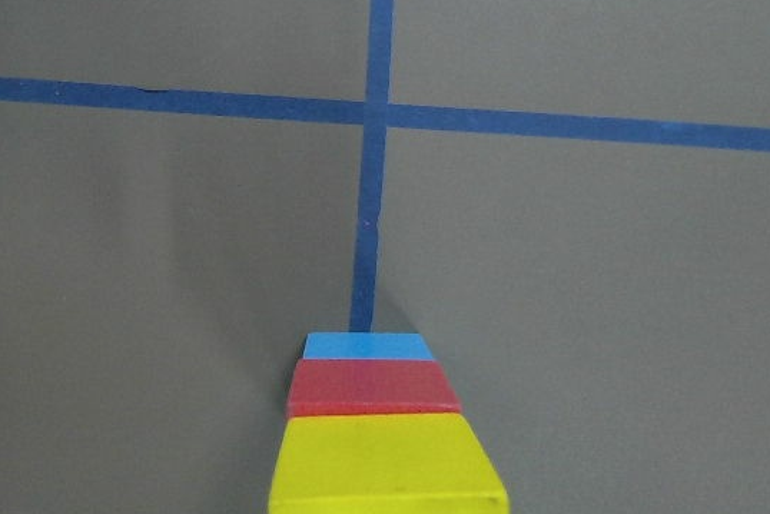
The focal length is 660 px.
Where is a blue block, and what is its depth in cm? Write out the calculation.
Position in the image: (322, 345)
Endpoints: (305, 345), (427, 346)
Apparent size = √((427 − 305)² + (346 − 345)²) = 122 px
True size ≈ 4.9 cm
Distance from the camera = focal length × true size ÷ apparent size = 660 × 4.9 ÷ 122 = 26.5 cm
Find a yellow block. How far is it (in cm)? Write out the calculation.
Position in the image: (412, 476)
Endpoints: (274, 476), (498, 476)
Apparent size = 498 − 274 = 224 px
True size ≈ 5.5 cm
Distance from the camera = focal length × true size ÷ apparent size = 660 × 5.5 ÷ 224 = 16.2 cm
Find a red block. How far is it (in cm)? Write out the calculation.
Position in the image: (329, 388)
Endpoints: (291, 388), (449, 383)
Apparent size = √((449 − 291)² + (388 − 383)²) = 158 px
True size ≈ 5.1 cm
Distance from the camera = focal length × true size ÷ apparent size = 660 × 5.1 ÷ 158 = 21.3 cm
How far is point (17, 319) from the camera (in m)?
0.288
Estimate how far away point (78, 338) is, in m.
0.288
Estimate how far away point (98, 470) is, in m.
0.289
